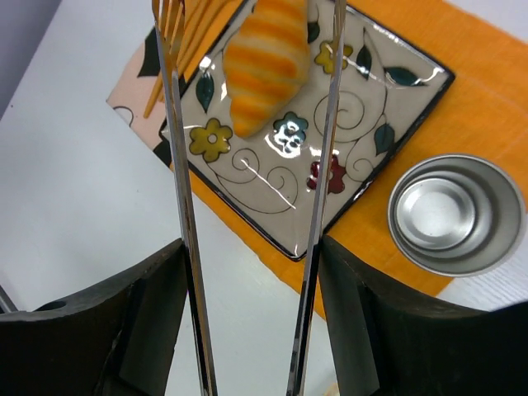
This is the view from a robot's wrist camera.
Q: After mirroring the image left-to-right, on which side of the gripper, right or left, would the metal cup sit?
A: left
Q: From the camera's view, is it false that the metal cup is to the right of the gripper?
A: no
